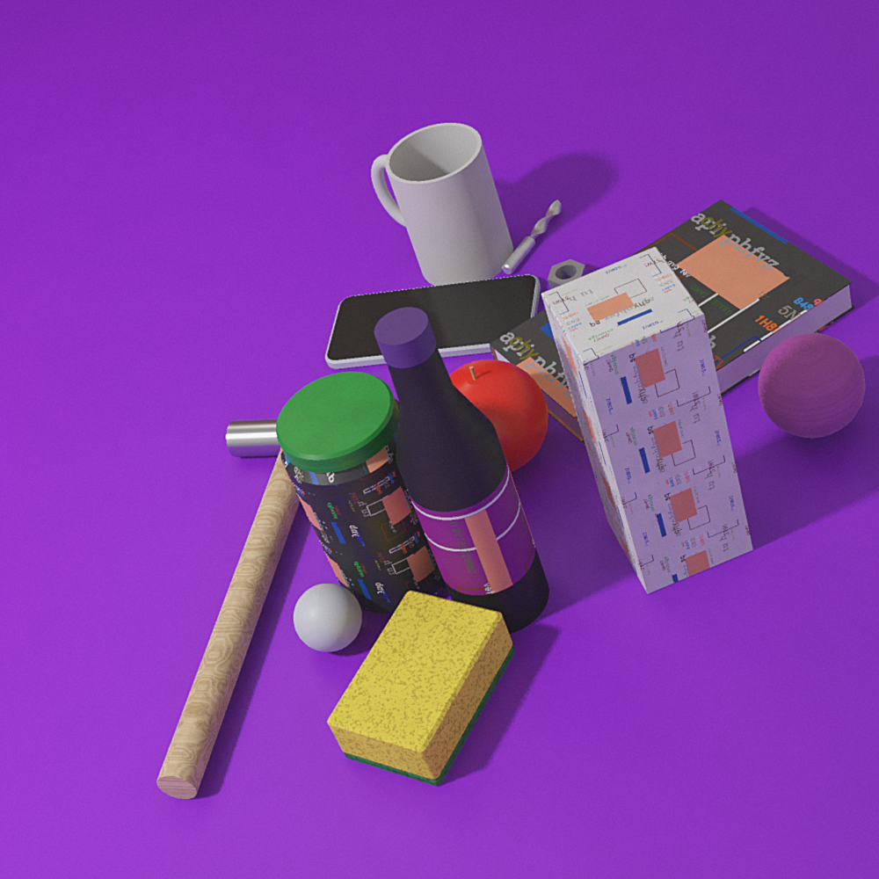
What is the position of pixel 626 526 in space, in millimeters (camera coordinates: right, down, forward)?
(110, 51, 985)

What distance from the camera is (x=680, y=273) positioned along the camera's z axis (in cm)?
118.5

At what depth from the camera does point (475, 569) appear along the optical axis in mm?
983

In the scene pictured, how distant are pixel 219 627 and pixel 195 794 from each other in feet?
0.372

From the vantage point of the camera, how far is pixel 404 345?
88.2 cm

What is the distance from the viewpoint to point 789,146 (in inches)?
51.02

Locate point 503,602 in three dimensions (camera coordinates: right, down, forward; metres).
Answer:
(0.038, 0.098, 1.005)

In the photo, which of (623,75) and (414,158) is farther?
(623,75)

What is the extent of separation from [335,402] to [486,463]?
112 mm

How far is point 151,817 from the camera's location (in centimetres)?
99.8

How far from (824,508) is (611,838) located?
25.8 cm

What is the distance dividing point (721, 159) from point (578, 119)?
0.483 ft

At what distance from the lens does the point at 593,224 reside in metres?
1.292

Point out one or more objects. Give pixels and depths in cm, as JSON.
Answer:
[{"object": "hammer", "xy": [232, 614], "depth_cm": 106.3}, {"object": "jar", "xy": [357, 488], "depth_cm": 97.7}]

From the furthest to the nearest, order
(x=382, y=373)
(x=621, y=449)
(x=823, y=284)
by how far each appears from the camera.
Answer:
(x=382, y=373), (x=823, y=284), (x=621, y=449)

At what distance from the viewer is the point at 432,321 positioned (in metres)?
1.247

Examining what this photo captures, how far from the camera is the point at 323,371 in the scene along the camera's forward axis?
125.3cm

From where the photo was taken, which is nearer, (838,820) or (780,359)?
(838,820)
